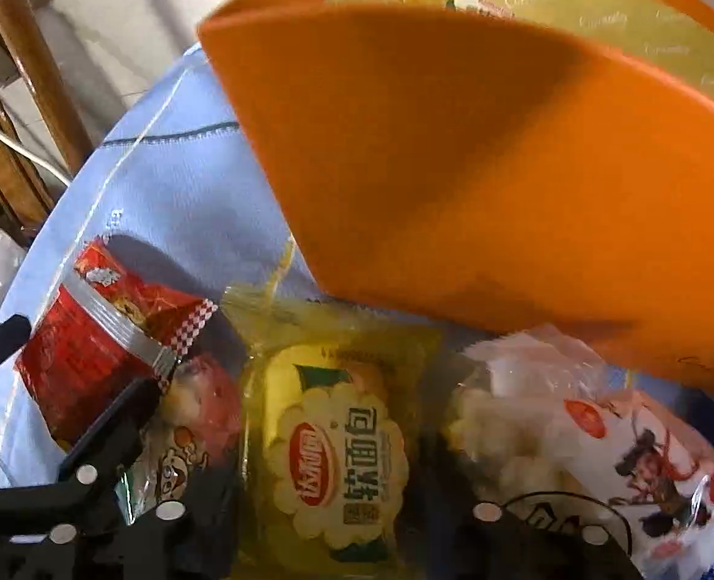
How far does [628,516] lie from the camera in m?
0.064

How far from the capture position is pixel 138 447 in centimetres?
9.0

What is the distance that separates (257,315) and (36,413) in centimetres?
14.5

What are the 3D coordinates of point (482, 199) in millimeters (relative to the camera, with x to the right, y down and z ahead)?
(28, -21, 81)

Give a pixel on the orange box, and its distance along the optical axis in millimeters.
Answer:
(482, 173), 74 millimeters

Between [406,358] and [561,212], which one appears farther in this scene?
[406,358]

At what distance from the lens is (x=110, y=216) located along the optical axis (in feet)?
0.605

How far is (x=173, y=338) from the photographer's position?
122 mm

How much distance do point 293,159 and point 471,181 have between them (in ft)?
0.131

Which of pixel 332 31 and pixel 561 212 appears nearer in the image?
pixel 332 31

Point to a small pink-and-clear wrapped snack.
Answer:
(194, 417)

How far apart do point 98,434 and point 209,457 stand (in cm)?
3.5

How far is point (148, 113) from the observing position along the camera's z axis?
23.0cm

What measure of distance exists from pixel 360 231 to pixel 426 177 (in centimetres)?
2.9

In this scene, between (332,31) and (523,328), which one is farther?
(523,328)

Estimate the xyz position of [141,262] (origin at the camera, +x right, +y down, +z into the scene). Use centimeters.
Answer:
(-10.5, -1.7, 16.4)

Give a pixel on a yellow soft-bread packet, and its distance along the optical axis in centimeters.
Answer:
(335, 461), 8.7 centimeters

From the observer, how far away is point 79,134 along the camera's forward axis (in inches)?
10.09

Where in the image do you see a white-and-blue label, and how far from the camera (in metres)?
[604, 448], 0.076 metres

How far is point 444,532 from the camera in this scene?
71mm

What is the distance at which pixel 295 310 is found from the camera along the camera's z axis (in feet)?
0.368
